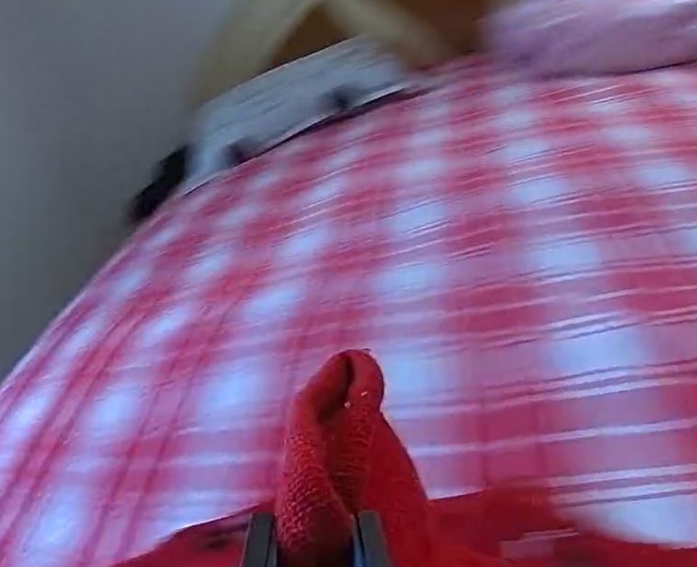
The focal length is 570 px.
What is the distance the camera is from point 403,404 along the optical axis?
457mm

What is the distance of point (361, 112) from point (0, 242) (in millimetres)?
1194

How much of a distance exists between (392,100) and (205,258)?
0.684 m

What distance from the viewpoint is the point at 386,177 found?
92.3cm

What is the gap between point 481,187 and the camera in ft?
2.517

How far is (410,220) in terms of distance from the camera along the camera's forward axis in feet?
2.464

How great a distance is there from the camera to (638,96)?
905 millimetres

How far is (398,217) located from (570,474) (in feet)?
1.586

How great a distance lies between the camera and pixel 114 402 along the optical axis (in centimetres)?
62.1

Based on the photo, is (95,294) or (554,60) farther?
(554,60)

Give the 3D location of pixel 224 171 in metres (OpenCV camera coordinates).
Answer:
(-0.290, -0.272, 1.323)

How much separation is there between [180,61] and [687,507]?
6.253ft

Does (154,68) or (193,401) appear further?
(154,68)

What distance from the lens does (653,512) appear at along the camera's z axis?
0.295 metres

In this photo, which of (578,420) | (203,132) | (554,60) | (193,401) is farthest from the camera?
(203,132)

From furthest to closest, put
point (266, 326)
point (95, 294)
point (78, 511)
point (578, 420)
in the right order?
point (95, 294) → point (266, 326) → point (78, 511) → point (578, 420)

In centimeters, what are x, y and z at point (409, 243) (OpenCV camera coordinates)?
(7.5, -5.0, 69.6)

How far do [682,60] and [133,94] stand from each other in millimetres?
1709

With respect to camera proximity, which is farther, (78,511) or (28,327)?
(28,327)

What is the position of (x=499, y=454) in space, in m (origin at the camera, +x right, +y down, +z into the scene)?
(0.109, 0.118, 0.382)

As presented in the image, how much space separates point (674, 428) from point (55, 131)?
2.123m

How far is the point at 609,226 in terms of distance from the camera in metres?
0.582

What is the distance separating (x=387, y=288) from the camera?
62.0cm
